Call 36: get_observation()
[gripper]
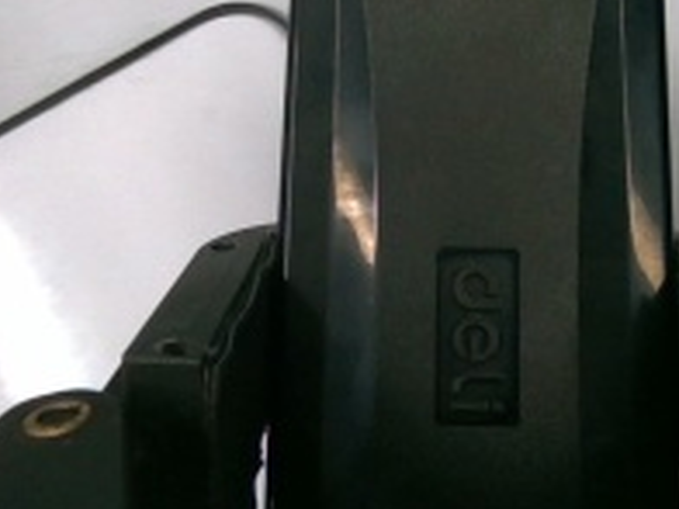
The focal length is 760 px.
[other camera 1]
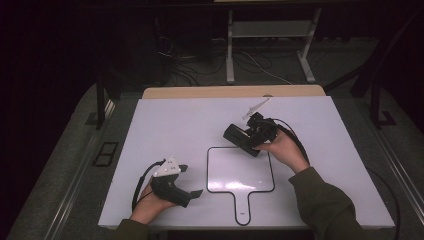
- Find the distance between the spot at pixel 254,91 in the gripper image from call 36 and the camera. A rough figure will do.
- 19 cm.
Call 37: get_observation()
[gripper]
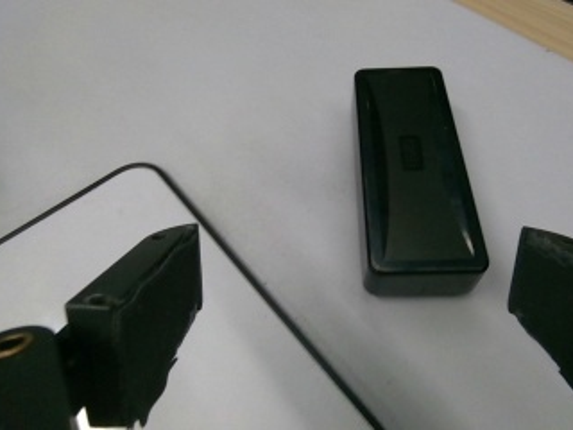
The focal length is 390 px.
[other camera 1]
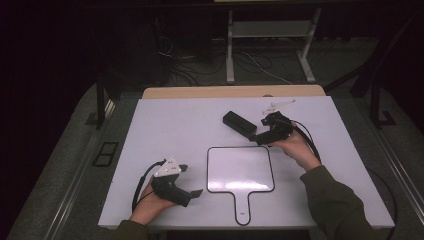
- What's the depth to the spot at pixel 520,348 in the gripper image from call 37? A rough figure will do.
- 16 cm.
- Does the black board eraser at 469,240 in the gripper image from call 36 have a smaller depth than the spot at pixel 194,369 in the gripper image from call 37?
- Yes.
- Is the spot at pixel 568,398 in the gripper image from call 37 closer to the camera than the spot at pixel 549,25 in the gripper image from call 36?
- No.
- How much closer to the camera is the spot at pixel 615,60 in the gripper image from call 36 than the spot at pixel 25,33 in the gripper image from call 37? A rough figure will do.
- 24 cm.
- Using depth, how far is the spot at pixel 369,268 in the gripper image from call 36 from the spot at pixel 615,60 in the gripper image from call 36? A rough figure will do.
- 4 cm.
